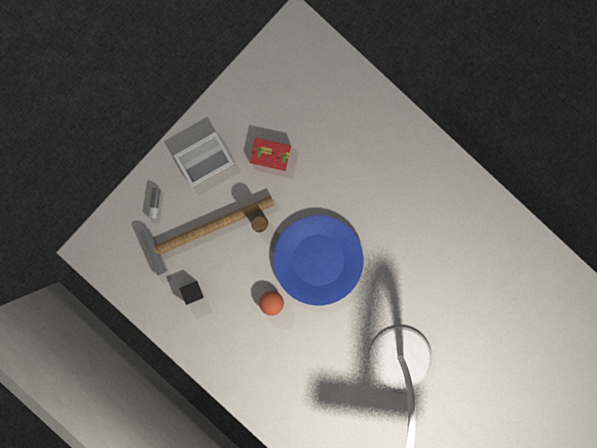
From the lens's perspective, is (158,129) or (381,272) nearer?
(381,272)

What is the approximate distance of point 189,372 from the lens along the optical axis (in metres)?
3.074

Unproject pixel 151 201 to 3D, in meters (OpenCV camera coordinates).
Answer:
(-0.342, -0.051, 3.041)

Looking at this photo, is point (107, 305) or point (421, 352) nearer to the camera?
point (421, 352)

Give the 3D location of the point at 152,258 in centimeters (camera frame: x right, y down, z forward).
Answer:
(-34.0, 8.1, 304.0)

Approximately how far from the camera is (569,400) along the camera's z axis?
10.078 feet

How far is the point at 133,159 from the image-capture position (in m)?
3.776

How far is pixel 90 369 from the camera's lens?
3.223 meters

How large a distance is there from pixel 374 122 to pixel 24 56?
1.229 metres

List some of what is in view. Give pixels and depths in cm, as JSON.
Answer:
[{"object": "ball", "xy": [271, 303], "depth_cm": 300.9}, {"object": "block", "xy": [191, 293], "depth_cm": 302.6}]

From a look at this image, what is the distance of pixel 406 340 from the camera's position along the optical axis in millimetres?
3051

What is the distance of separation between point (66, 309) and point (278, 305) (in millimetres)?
810

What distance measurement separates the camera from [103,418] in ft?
9.641

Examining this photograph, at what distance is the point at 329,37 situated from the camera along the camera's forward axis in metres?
3.046

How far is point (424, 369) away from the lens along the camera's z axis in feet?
10.016

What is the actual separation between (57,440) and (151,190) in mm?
1098

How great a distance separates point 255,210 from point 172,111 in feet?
2.735
